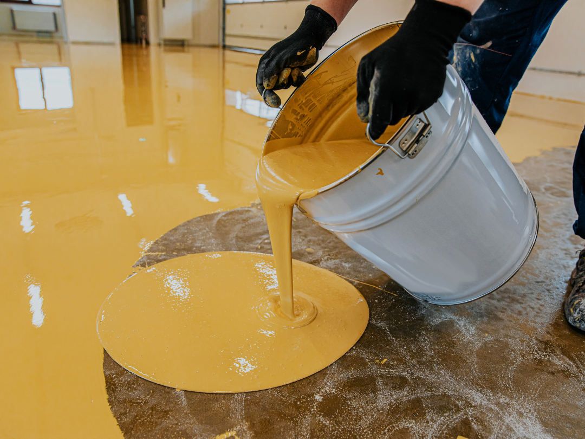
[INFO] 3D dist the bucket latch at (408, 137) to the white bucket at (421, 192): 3 inches
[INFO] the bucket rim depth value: 24 inches
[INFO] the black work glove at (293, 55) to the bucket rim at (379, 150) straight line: 12 inches
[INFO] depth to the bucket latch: 25 inches
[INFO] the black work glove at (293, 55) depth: 33 inches
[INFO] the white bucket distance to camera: 26 inches
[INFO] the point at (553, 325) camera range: 35 inches
